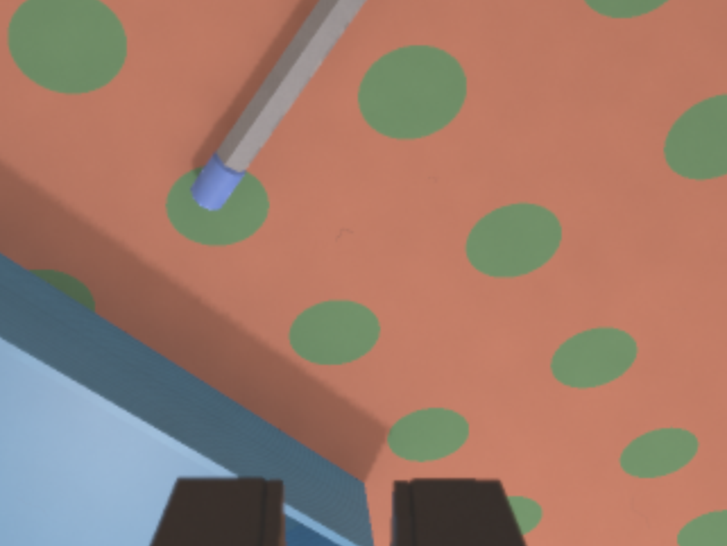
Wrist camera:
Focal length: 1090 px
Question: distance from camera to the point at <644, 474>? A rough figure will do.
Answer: 35 cm

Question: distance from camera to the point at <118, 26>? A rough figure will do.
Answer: 22 cm

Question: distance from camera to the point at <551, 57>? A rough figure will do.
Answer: 24 cm

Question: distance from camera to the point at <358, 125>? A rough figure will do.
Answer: 25 cm

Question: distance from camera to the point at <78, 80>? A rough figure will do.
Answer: 23 cm

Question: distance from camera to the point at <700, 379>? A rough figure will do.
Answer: 32 cm

